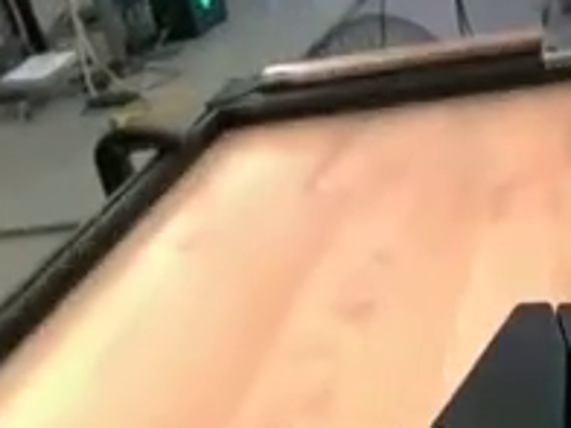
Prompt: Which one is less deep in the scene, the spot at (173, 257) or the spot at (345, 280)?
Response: spot at (345, 280)

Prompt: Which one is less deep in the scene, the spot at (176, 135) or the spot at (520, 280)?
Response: spot at (520, 280)

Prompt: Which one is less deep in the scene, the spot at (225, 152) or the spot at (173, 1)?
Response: spot at (225, 152)

